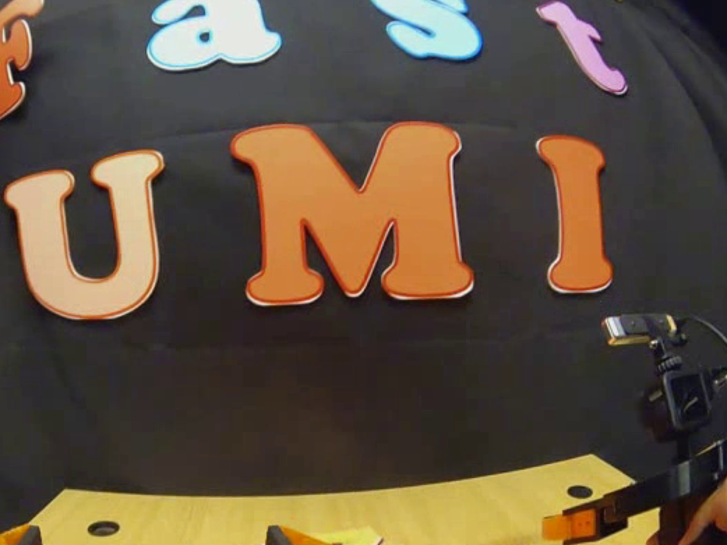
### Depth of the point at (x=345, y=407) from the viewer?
75.2 centimetres

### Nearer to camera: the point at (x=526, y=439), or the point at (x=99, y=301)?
The point at (x=99, y=301)

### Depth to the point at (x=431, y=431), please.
77.6 centimetres

